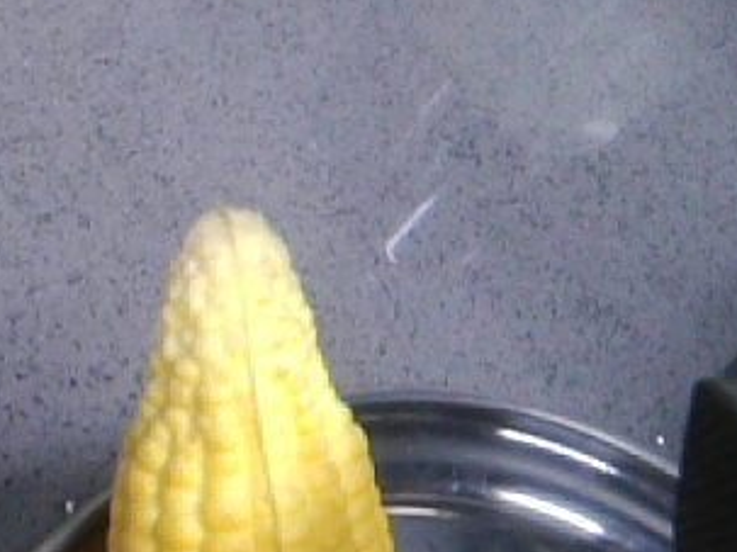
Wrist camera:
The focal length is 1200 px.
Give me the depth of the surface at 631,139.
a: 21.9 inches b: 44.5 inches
a: 21.9 inches
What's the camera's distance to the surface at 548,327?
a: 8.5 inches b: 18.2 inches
b: 18.2 inches
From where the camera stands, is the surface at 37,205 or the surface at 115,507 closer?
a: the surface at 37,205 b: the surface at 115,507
b: the surface at 115,507
